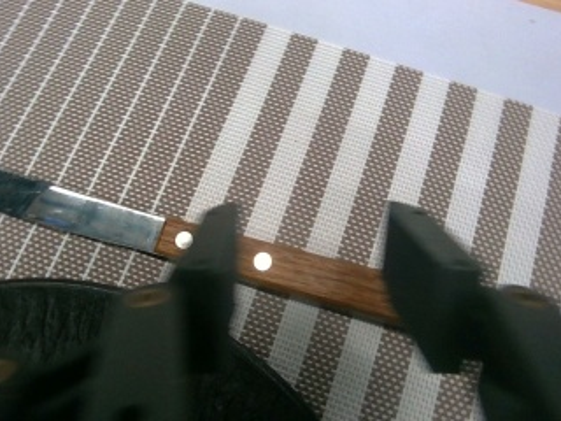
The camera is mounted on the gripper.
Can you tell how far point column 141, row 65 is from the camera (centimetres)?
15.4

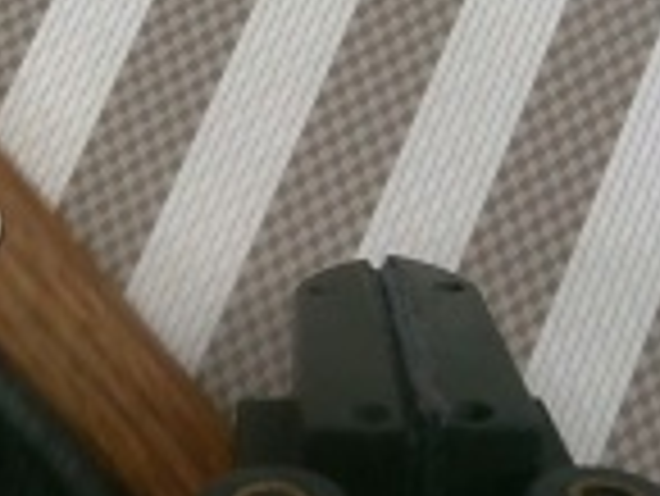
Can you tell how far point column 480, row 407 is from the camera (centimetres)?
7.7

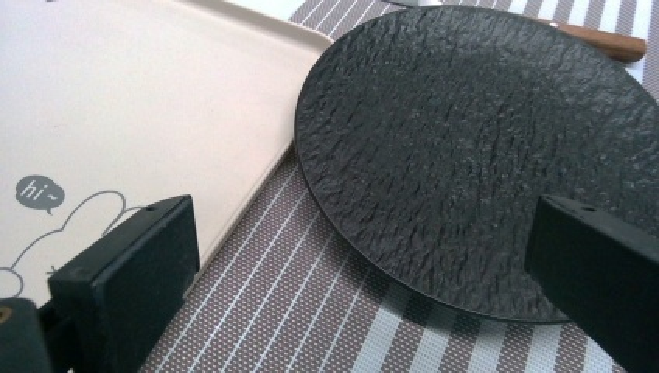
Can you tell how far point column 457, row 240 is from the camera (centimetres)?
16.5

